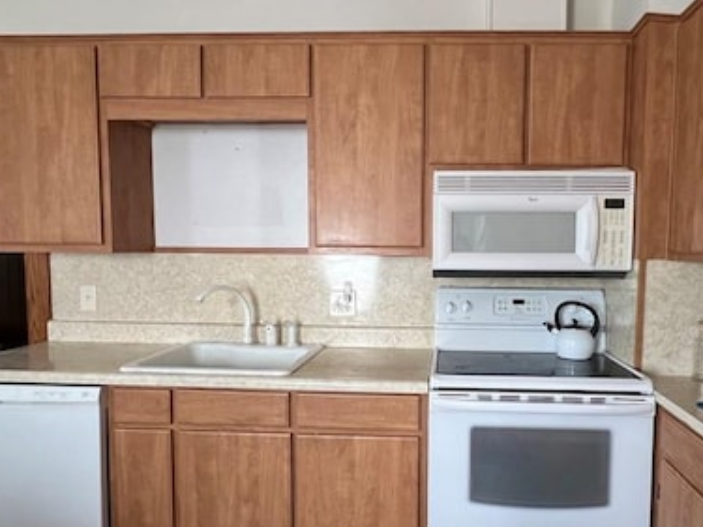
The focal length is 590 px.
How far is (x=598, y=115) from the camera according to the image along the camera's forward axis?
2221 millimetres

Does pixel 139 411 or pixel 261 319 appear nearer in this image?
pixel 139 411

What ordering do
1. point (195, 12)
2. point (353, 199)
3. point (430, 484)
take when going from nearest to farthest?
1. point (430, 484)
2. point (353, 199)
3. point (195, 12)

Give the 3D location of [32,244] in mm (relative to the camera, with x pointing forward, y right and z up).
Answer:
(2673, -1322, 73)

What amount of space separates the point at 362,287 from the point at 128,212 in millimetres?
1082

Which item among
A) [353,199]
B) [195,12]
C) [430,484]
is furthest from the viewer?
[195,12]

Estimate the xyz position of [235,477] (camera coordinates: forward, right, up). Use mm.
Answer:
(2236, -423, -801)

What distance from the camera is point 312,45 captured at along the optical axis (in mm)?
2421

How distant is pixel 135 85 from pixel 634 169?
6.63 ft

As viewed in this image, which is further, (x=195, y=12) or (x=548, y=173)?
(x=195, y=12)

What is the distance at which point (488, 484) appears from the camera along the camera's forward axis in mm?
2006

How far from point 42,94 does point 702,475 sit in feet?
9.20

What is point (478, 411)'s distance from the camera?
2005 mm

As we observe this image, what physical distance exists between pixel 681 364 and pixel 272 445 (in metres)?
1.57

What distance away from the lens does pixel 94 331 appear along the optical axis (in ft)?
9.78

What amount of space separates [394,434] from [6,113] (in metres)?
2.06

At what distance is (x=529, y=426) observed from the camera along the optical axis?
77.6 inches

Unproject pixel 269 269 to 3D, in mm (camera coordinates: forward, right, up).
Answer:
(2839, -374, -31)

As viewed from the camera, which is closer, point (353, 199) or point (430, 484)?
point (430, 484)

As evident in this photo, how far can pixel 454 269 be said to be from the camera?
2.28m

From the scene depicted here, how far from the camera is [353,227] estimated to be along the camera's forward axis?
2441mm

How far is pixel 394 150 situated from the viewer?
2384 mm

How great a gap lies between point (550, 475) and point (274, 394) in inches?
40.8
